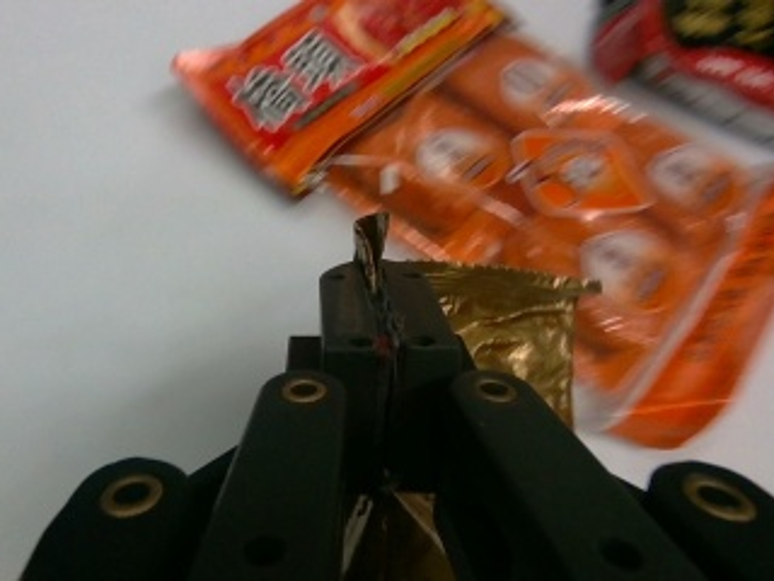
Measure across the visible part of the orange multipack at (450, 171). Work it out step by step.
Real size ≈ 25.5 cm
Opposite edges: (215, 51), (762, 331)
Apparent size = √((762 − 215)² + (331 − 51)²) = 614 px
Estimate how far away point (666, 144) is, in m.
0.24
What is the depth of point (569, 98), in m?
0.25
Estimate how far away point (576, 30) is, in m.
0.31
